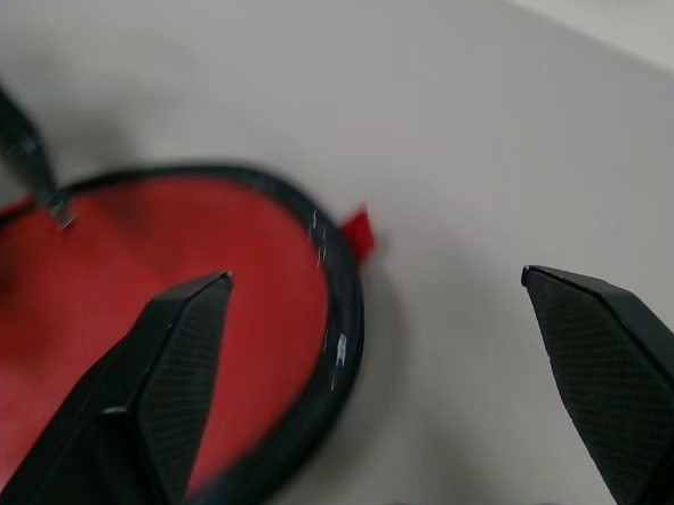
The 3D distance between the spot at (139, 181) and the spot at (278, 479) comes to 15.7cm.
Comparing how far the spot at (139, 181) and the spot at (128, 472) are from the camera, the nearer is the spot at (128, 472).
The spot at (147, 335) appears at a camera distance of 6.9cm.
Relative to the camera, the spot at (147, 453) sits at a depth of 6.2cm.
The estimated depth of the spot at (312, 223) from the camera is 20.5cm.
Of the two, the spot at (657, 424) and the spot at (278, 479), the farther is the spot at (278, 479).
